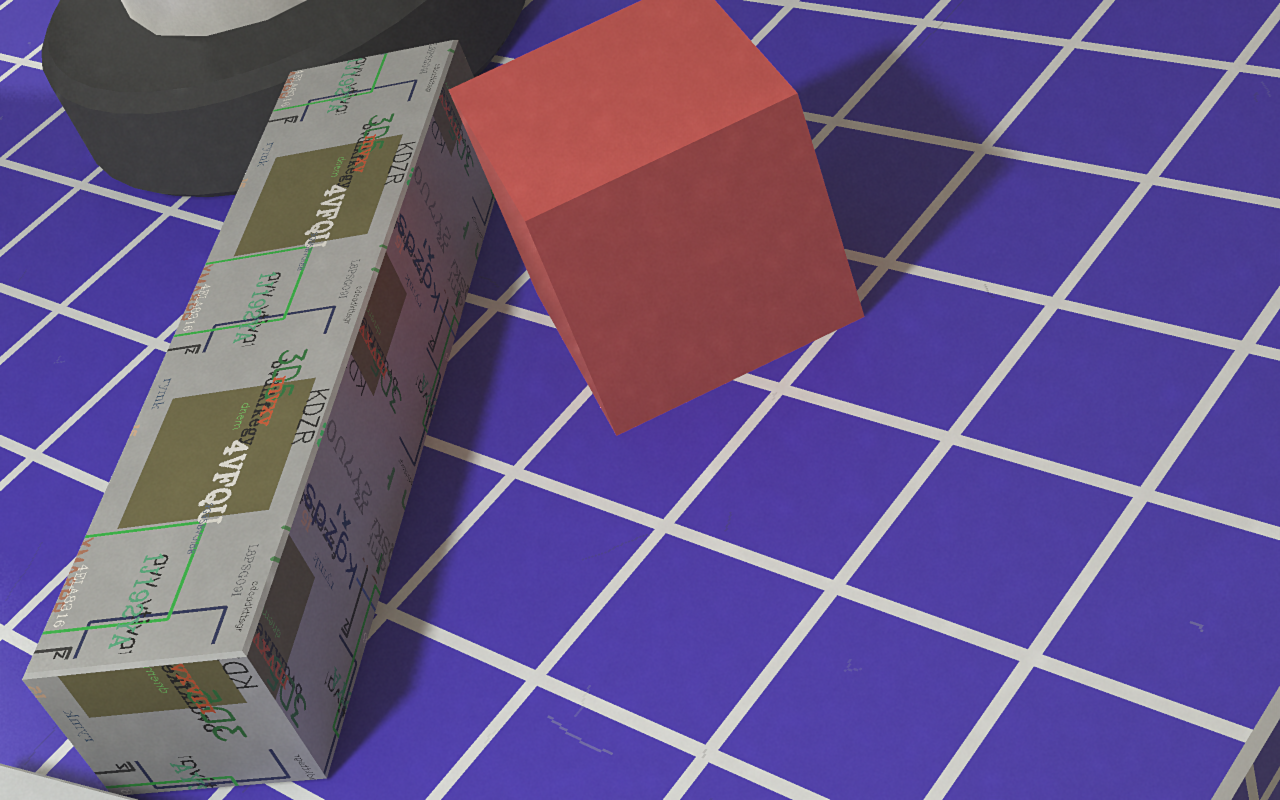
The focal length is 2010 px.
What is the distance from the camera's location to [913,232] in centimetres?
44.1

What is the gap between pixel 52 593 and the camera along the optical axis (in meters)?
0.439

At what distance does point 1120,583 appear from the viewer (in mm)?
352

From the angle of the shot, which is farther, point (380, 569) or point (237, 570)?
point (380, 569)

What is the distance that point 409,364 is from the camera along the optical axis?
0.435 metres

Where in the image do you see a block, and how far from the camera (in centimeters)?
[662, 202], 39.2 centimeters

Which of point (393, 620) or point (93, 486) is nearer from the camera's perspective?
point (393, 620)

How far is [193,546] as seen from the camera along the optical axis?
376mm

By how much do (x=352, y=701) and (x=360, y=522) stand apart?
3.6 cm

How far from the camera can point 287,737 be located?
1.201ft

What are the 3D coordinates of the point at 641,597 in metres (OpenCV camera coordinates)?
(0.000, 0.038, 0.384)

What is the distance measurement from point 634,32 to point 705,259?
0.181ft

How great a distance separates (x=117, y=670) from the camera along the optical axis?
14.11 inches

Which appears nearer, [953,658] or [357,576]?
[953,658]

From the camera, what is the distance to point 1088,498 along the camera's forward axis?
369 mm

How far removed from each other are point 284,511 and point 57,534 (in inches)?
4.02

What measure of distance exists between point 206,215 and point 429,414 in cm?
12.8

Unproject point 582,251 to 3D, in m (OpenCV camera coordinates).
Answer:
(-0.011, -0.029, 0.392)
